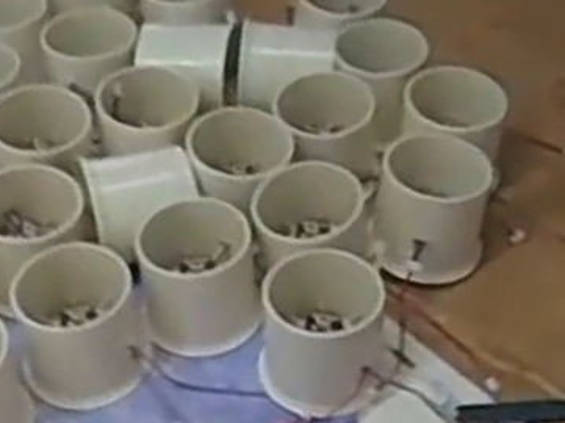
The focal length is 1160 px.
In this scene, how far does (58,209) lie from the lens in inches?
21.64

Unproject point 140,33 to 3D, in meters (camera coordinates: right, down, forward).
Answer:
(-0.078, -0.097, 0.633)

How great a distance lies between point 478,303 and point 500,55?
206mm

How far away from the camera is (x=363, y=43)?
618 mm

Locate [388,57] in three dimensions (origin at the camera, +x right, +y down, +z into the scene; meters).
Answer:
(0.057, -0.083, 0.620)

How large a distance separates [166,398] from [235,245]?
0.255ft

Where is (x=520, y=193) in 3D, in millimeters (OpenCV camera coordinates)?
(123, -9, 597)

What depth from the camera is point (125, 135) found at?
57.6 centimetres

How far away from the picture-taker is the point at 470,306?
0.540 metres

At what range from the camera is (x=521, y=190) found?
599 mm

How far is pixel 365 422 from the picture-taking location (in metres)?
0.495

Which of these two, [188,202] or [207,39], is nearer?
[188,202]

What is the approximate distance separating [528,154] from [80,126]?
0.237 metres

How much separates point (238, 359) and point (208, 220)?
65 millimetres

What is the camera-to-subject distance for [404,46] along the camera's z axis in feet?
2.061

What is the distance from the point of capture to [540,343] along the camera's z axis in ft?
1.719

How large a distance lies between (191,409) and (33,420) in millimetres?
69

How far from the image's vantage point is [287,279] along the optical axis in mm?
507

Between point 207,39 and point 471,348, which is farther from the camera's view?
point 207,39

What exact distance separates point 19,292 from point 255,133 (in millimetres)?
140
